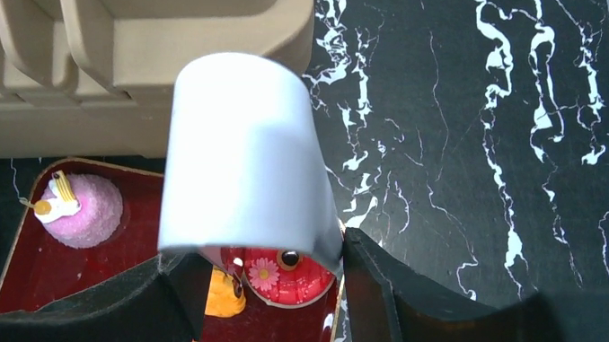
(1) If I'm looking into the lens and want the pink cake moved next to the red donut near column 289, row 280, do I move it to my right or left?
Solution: left
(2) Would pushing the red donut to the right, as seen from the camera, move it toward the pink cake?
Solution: no
